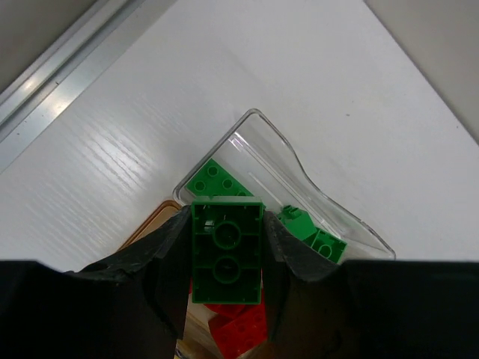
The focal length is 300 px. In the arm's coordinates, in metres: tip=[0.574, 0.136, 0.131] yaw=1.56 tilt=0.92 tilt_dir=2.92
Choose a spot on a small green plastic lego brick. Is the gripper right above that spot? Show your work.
Small green plastic lego brick: at (296, 220)
Going straight down, the gripper lands at: (227, 215)
Error right in the image ~ 0.075 m
Error up in the image ~ -0.013 m
Image right, in the arm's axes = (cos(yaw), sin(yaw)) = (cos(1.56), sin(1.56)) = (0.011, 1.000)
Image up, in the arm's axes = (-sin(yaw), cos(yaw)) = (-1.000, 0.011)
Move = error right * image right + error up * image up = 0.075 * (0.011, 1.000) + (-0.013) * (-1.000, 0.011) = (0.014, 0.075) m
Target = tip + move = (0.574, 0.136) + (0.014, 0.075) = (0.588, 0.211) m
Distance to move = sqrt(0.014**2 + 0.075**2) = 0.076 m
Lined up (within 0.02 m)? 0.076 >= 0.02, so no
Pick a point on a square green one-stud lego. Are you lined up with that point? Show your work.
Square green one-stud lego: at (326, 244)
Going straight down, the gripper lands at: (227, 215)
Error right in the image ~ 0.106 m
Error up in the image ~ -0.036 m
Image right, in the arm's axes = (cos(yaw), sin(yaw)) = (cos(1.56), sin(1.56)) = (0.011, 1.000)
Image up, in the arm's axes = (-sin(yaw), cos(yaw)) = (-1.000, 0.011)
Move = error right * image right + error up * image up = 0.106 * (0.011, 1.000) + (-0.036) * (-1.000, 0.011) = (0.037, 0.106) m
Target = tip + move = (0.574, 0.136) + (0.037, 0.106) = (0.611, 0.242) m
Distance to move = sqrt(0.037**2 + 0.106**2) = 0.112 m
Lined up (within 0.02 m)? 0.112 >= 0.02, so no
